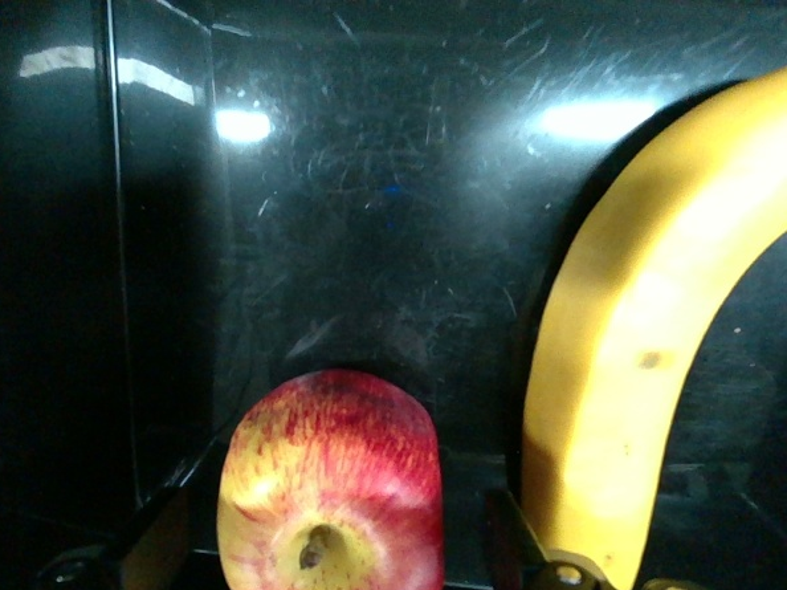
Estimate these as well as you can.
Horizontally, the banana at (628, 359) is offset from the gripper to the right.
